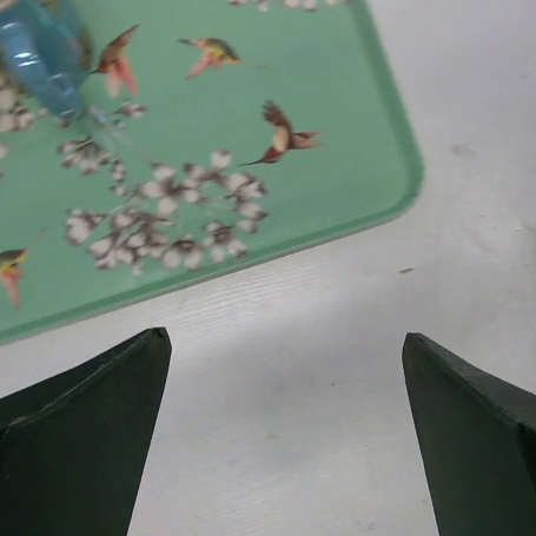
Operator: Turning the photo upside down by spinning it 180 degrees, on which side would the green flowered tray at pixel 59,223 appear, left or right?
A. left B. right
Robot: B
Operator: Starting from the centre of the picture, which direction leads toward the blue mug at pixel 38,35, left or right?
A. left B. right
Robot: A
